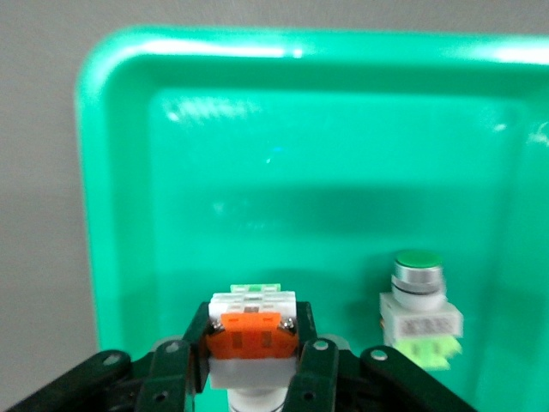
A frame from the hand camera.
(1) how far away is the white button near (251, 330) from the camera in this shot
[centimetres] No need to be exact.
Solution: Somewhere near 13 centimetres.
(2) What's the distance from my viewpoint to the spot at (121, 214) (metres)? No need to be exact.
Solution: The spot at (121, 214) sits about 0.18 metres away.
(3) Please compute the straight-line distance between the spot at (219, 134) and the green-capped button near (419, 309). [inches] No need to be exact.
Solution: Somewhere around 6 inches.
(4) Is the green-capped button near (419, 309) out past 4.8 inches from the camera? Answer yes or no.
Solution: Yes.
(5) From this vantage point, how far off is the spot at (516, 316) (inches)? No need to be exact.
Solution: I'd estimate 8 inches.
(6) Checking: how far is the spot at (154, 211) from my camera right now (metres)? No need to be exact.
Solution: I'd say 0.20 metres.
